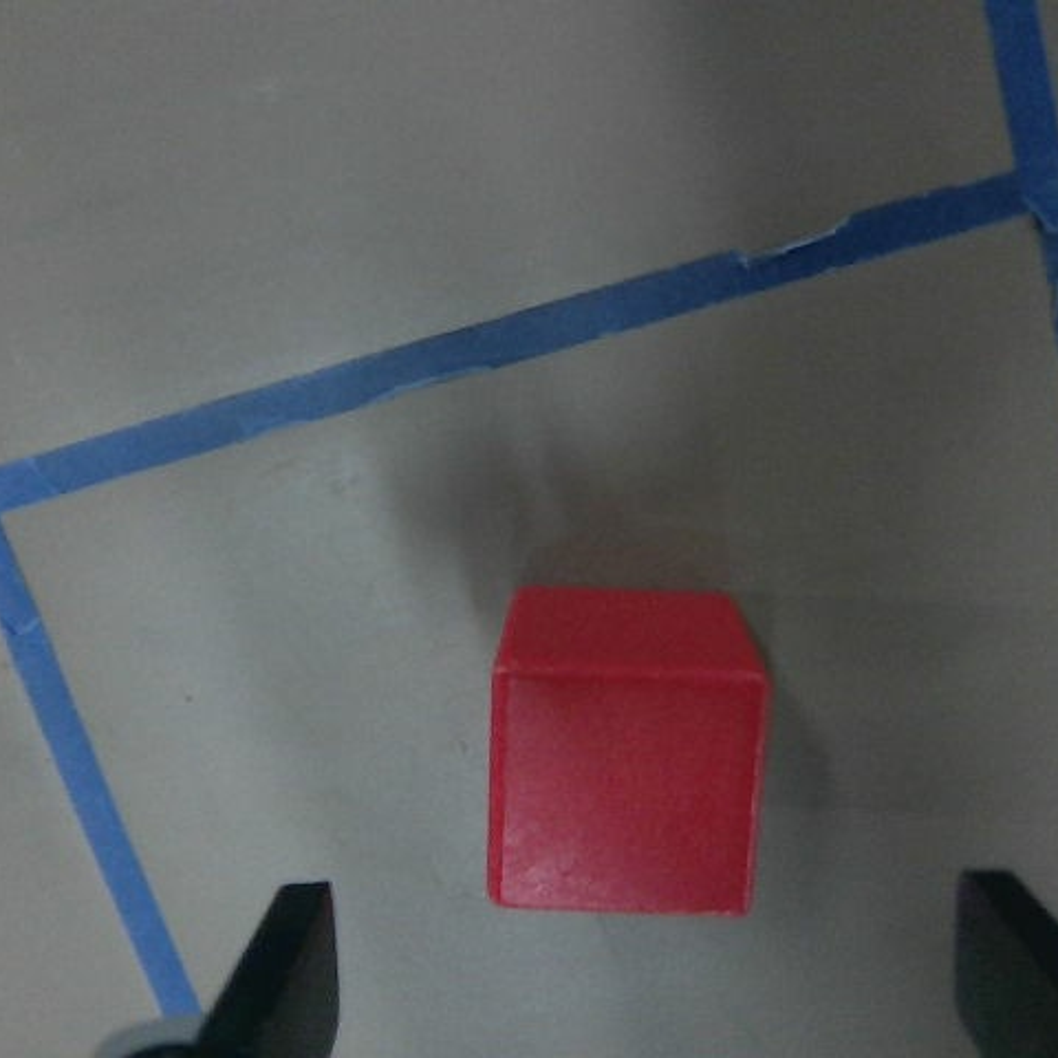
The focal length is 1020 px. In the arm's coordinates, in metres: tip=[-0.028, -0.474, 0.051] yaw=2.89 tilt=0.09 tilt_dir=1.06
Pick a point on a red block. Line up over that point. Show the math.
Red block: pixel (627, 750)
Going straight down, the gripper lands at: (631, 819)
Gap right in the picture ≈ -0.001 m
Gap up in the picture ≈ 0.013 m
Picture right, in the arm's axes = (cos(yaw), sin(yaw)) = (cos(2.89), sin(2.89)) = (-0.969, 0.249)
Picture up, in the arm's axes = (-sin(yaw), cos(yaw)) = (-0.249, -0.969)
Move = gap right × picture right + gap up × picture up = -0.001 × (-0.969, 0.249) + 0.013 × (-0.249, -0.969) = (-0.002, -0.013) m
Goal = tip + move = (-0.028, -0.474) + (-0.002, -0.013) = (-0.030, -0.487) m
Length of the move = √((-0.002)² + (-0.013)²) = 0.013 m
Lined up to begin with (within 0.02 m)? 0.013 < 0.02, so yes
